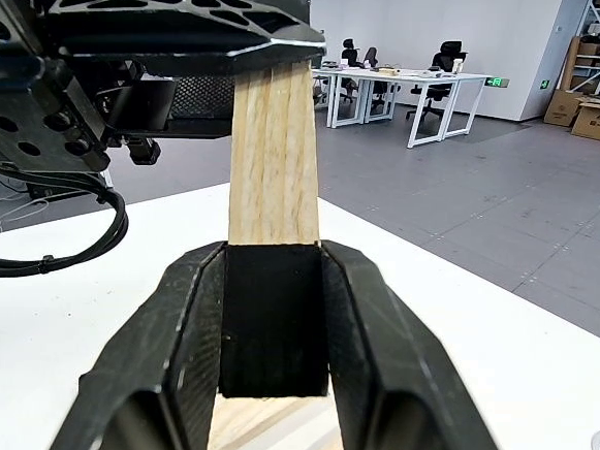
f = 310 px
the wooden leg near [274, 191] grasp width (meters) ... 0.028
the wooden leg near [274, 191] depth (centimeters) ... 10.2
